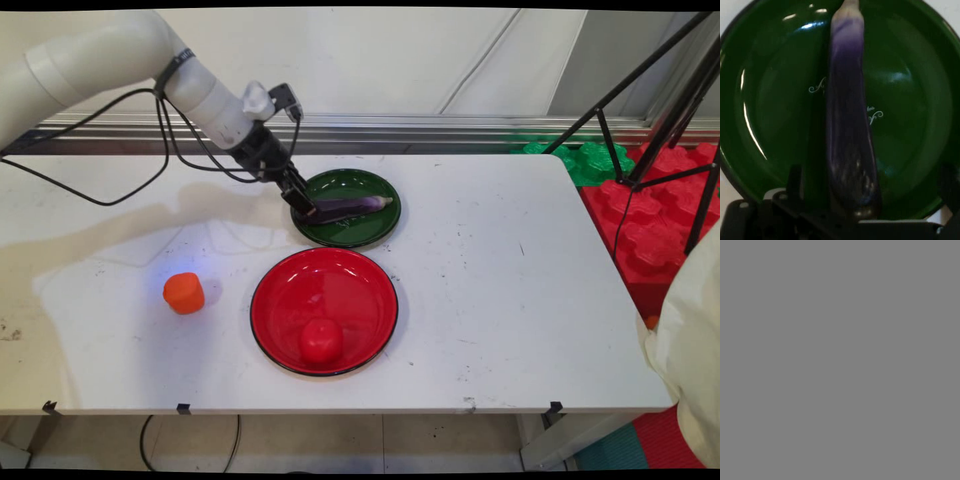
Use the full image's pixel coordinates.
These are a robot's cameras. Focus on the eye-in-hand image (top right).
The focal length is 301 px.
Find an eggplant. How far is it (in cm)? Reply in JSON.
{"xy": [851, 150], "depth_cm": 21.8}
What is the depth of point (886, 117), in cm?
27.2
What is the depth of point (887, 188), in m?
0.25
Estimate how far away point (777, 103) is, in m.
0.27
